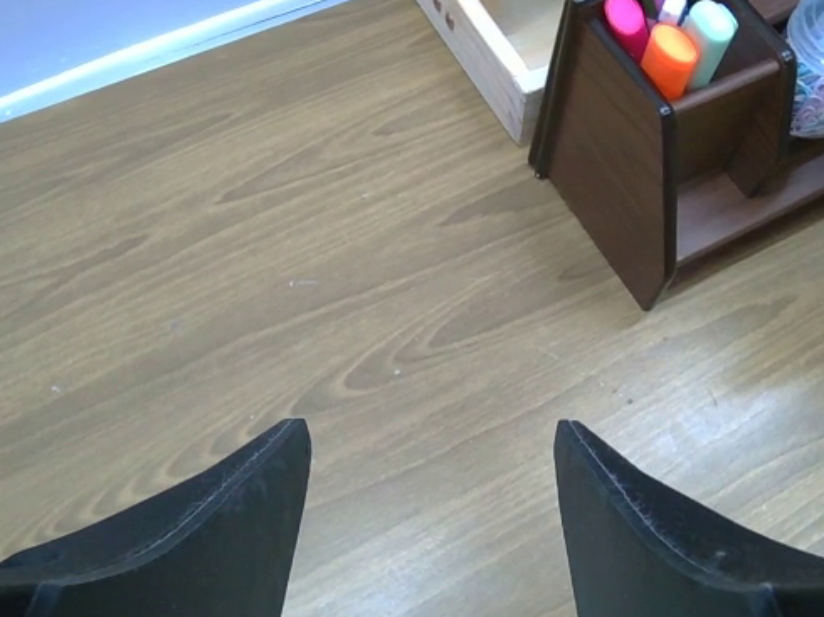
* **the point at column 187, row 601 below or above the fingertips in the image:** below
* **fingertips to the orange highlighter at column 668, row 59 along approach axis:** 22.1 cm
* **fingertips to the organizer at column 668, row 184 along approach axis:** 20.2 cm
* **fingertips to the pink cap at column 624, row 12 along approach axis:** 25.5 cm
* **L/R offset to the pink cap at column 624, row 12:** right: 8.9 cm
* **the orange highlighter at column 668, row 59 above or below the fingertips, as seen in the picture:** above
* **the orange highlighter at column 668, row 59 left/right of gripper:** right
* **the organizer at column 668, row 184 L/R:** right
